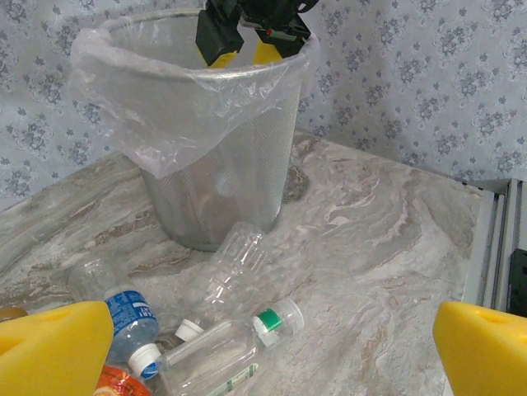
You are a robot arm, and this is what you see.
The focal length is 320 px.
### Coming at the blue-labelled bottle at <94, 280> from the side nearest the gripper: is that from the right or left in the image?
right

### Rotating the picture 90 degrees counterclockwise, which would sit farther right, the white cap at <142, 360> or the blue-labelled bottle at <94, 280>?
the white cap

